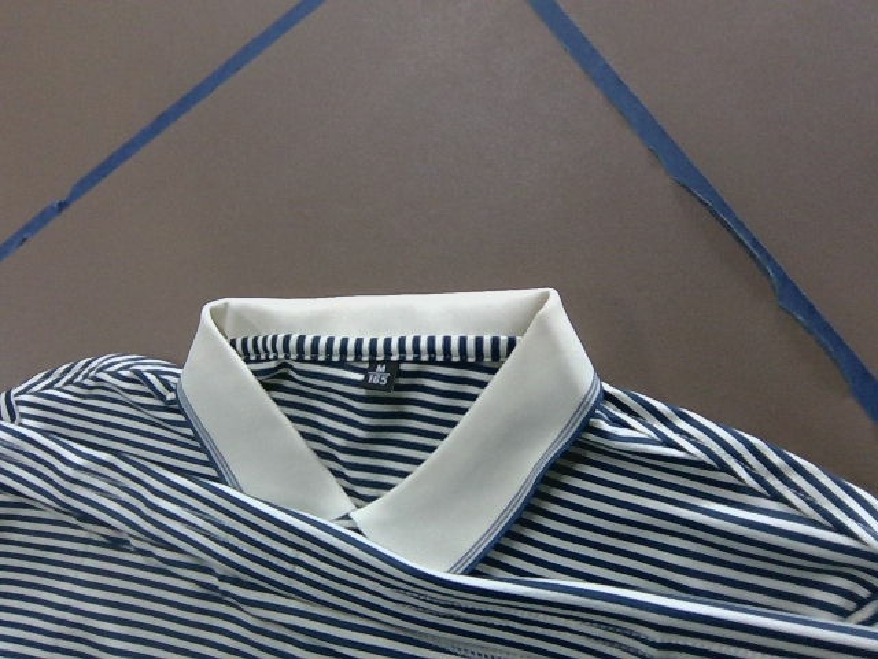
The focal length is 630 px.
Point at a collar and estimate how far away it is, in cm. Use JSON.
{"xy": [456, 504], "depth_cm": 24.2}
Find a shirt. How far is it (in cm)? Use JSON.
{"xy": [371, 474], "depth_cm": 26.2}
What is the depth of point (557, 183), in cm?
27.4
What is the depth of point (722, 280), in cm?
24.8
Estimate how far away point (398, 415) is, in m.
0.261
